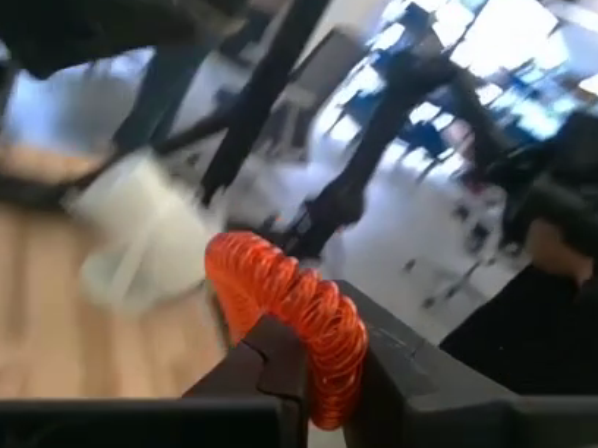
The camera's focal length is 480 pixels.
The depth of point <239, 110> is 64.7 cm.
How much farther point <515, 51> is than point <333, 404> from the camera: 469.9 cm.
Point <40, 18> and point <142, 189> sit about 34.9 cm from each other.
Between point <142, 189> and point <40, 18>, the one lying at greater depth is point <142, 189>.
